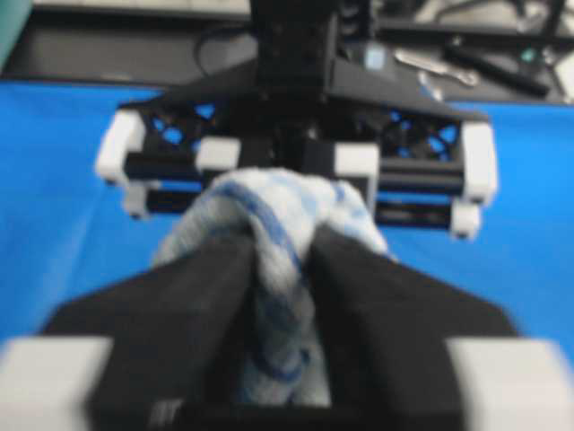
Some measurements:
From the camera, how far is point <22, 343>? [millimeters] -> approx. 90 millimeters
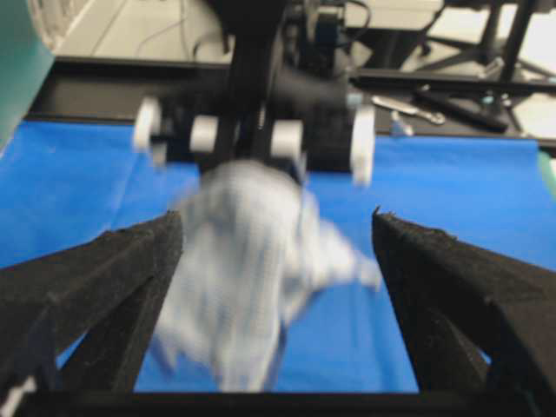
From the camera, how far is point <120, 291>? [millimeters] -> approx. 118 millimeters
